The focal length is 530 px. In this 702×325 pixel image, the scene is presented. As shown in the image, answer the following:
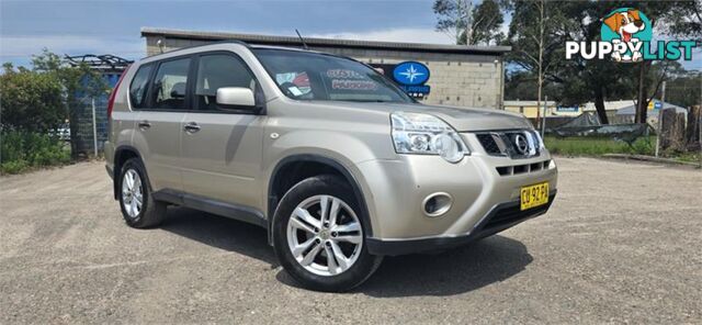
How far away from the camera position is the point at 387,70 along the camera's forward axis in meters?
18.1

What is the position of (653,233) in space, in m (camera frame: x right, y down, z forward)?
(2.93, 0.69, 5.09)

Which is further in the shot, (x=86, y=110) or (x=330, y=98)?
(x=86, y=110)

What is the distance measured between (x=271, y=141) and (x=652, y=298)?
269 centimetres

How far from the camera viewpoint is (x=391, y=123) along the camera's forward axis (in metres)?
3.16

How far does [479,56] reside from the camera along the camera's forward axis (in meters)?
19.0

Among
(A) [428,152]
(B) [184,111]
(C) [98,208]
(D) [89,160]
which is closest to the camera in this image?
(A) [428,152]

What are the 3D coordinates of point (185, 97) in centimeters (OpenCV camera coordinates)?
(-144, -57, 458)

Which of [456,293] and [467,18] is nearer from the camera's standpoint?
[456,293]

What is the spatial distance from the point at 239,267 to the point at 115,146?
95.8 inches

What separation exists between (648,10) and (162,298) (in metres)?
32.4

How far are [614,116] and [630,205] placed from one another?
59340 mm

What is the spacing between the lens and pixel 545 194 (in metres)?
3.68

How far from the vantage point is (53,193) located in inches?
318

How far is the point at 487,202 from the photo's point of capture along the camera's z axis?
314 cm

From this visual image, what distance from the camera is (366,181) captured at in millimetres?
3111

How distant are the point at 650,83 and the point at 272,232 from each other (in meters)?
39.1

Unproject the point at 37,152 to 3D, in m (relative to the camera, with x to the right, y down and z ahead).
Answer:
(-7.15, -0.24, 12.00)

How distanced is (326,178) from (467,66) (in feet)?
54.4

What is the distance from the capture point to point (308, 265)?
3486 millimetres

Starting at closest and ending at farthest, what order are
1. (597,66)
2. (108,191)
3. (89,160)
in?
1. (108,191)
2. (89,160)
3. (597,66)

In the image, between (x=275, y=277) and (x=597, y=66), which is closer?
(x=275, y=277)

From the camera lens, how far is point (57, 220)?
5.92 metres
